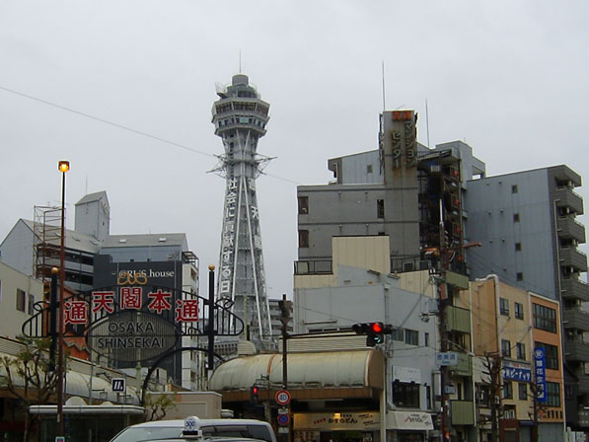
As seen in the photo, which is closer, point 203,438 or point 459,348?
point 203,438

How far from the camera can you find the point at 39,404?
34.8 metres

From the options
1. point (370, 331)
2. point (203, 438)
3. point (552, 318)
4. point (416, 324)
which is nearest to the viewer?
point (203, 438)

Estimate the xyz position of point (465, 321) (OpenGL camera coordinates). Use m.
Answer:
(11.67, -6.88, -62.26)

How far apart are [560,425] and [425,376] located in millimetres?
25064

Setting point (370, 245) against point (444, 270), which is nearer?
point (444, 270)

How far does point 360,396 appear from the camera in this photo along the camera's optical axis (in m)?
48.4

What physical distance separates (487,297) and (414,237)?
1249cm

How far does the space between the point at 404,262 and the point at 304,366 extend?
28.1 meters

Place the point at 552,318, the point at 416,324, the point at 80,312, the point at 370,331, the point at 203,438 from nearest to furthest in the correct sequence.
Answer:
1. the point at 203,438
2. the point at 370,331
3. the point at 80,312
4. the point at 416,324
5. the point at 552,318

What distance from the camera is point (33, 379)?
39025 millimetres

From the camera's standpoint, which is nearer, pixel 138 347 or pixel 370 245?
pixel 138 347

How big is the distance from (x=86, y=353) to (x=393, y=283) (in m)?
20.7

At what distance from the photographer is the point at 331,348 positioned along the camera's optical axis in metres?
51.7

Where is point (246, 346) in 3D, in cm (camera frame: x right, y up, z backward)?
(-301, -784, -5578)

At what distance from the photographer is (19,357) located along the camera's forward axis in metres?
35.5

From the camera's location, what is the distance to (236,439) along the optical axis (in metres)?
11.4

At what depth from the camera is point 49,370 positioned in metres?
35.4

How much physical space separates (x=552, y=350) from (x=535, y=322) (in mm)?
4414

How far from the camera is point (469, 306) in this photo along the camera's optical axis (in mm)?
63608

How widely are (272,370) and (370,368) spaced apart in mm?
5949

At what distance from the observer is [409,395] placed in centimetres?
5258

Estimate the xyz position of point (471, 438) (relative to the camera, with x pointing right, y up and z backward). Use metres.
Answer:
(11.99, -14.80, -61.49)
